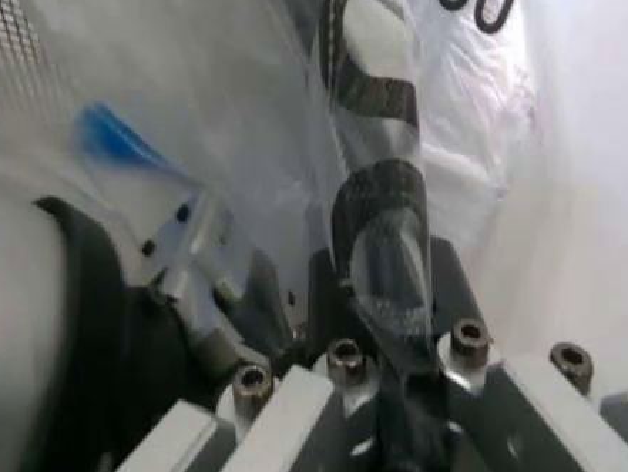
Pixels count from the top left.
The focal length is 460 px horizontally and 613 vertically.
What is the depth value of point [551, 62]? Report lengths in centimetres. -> 36.4 cm
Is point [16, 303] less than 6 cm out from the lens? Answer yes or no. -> No
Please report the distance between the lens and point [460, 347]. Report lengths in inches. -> 3.7 in
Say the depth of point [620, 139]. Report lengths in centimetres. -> 36.2 cm
